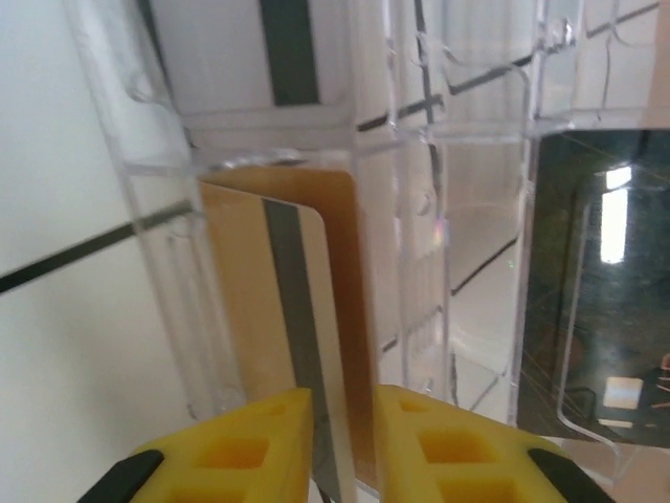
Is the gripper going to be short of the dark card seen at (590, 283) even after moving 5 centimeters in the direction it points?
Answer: no
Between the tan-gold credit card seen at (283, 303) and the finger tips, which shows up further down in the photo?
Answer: the finger tips
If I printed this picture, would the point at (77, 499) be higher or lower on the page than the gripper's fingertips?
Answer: lower
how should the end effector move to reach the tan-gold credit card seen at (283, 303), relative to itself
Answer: 1.5 centimeters left, 1.7 centimeters up and 1.7 centimeters forward
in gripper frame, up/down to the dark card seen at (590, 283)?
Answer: 2.1 centimeters up
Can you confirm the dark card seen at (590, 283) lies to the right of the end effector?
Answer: yes
